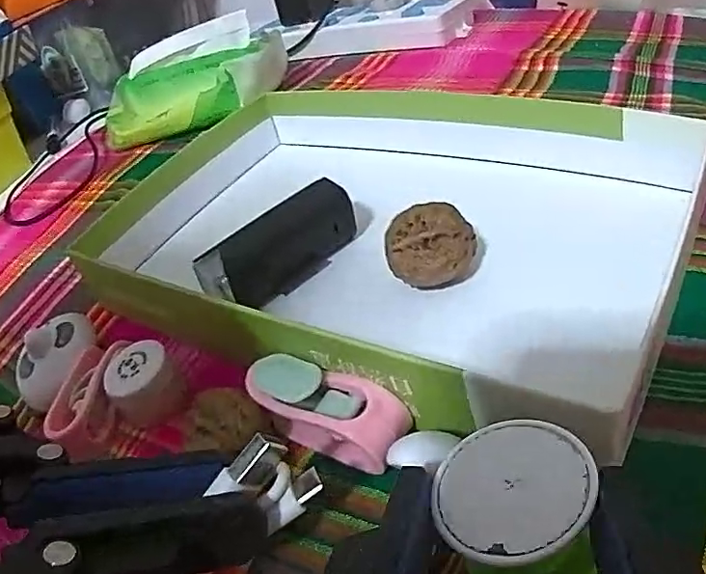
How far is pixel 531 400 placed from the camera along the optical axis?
12.6 centimetres

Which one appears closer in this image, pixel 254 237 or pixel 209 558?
pixel 209 558

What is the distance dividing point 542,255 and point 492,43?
27.7cm

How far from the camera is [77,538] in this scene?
104 millimetres

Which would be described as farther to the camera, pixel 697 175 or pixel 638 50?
pixel 638 50

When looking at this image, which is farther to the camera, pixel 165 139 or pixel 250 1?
pixel 250 1

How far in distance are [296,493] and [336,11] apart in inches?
19.70

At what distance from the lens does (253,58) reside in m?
0.402

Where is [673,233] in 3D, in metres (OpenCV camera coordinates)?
(0.119, -0.022, 0.199)

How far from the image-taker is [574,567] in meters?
0.109

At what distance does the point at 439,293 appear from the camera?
0.210m

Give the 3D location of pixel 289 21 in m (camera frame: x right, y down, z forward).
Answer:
(-0.070, -0.244, 0.514)

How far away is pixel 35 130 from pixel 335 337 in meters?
0.641

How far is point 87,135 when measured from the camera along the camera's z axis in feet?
1.709

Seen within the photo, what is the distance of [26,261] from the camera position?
13.94 inches

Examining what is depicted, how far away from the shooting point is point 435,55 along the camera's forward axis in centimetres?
42.2

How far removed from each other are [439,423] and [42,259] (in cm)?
30.1

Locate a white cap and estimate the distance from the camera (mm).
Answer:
[517,509], 103 mm
